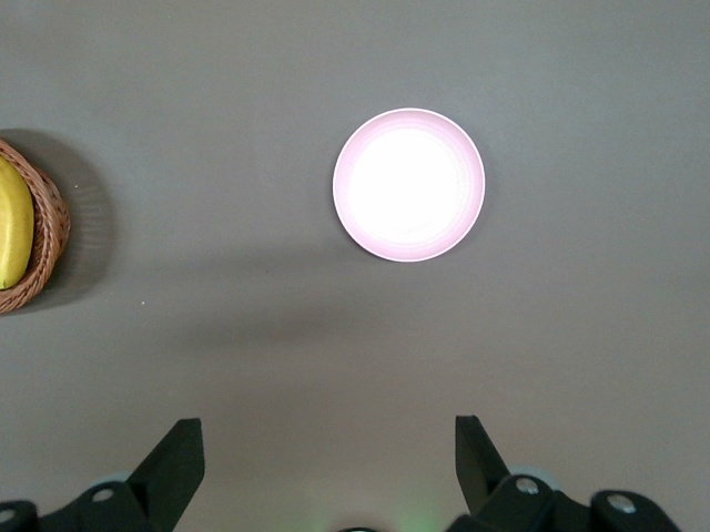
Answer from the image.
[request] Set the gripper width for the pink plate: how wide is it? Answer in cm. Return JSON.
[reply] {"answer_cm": 19.8}
